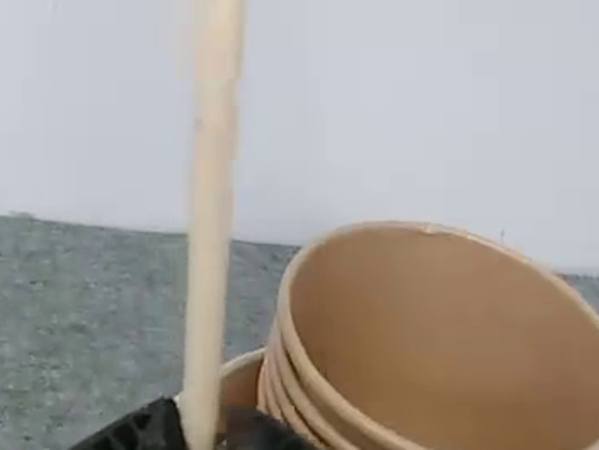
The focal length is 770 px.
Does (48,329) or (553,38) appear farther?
(553,38)

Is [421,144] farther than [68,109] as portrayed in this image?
Yes

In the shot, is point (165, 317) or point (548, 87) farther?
point (548, 87)

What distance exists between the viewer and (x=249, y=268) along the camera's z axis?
0.463 meters

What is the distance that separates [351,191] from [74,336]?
0.201 m

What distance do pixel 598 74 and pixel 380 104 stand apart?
0.130 metres

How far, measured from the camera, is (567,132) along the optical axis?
0.498 metres

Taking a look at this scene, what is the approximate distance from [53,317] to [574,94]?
0.331 m

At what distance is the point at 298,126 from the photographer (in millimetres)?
460

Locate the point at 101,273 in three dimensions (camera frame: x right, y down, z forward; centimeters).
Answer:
(-11.2, 2.7, 42.7)

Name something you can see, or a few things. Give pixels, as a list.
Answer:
- chopstick [213, 116]

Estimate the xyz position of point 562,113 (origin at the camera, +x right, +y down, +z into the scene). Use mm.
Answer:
(160, -68, 489)

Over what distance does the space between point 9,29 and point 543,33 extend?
294mm

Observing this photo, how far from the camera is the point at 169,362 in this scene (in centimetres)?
38.6

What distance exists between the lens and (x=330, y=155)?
18.78 inches

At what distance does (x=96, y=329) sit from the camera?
1.282 feet

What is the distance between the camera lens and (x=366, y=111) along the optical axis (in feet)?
1.523

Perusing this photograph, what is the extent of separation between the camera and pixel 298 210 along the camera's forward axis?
49.5 cm
